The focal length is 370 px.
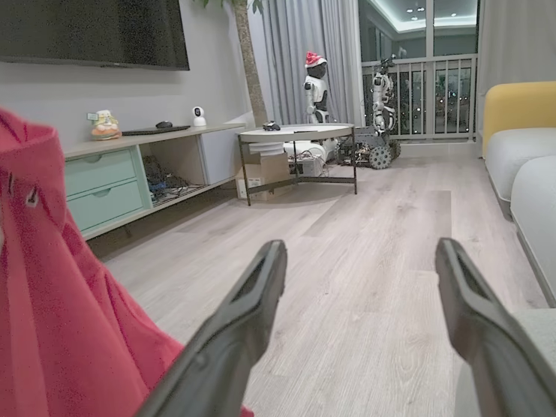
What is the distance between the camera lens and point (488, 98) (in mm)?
2523

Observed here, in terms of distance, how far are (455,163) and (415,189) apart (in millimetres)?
919

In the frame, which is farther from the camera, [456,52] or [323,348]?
[456,52]

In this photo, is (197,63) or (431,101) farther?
(431,101)

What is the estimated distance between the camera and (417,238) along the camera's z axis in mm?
1627

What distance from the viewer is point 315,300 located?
1.26 meters

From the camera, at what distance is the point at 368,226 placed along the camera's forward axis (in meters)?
1.85

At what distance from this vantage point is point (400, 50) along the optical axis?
3.62m

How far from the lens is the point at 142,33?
2.29 metres

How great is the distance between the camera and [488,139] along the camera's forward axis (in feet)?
8.42

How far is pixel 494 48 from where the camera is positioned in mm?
2968

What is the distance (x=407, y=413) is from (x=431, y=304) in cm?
42.6

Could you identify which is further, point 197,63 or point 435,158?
point 435,158

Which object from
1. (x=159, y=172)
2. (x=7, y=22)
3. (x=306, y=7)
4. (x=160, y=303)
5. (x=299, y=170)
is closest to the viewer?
(x=160, y=303)

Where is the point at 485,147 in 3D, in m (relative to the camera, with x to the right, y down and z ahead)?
(1.574, -0.463, 2.610)

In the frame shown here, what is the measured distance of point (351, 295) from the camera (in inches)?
49.34

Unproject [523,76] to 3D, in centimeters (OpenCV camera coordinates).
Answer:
(214.1, -116.1, 289.5)

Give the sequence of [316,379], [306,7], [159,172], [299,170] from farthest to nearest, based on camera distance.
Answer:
1. [306,7]
2. [299,170]
3. [159,172]
4. [316,379]

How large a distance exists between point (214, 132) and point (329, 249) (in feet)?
3.78

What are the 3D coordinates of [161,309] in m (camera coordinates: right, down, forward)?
(-0.375, 0.337, 1.377)

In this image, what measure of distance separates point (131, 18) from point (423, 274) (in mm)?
2071

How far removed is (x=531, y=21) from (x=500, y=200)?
214.5 centimetres

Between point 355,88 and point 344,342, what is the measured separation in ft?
10.11
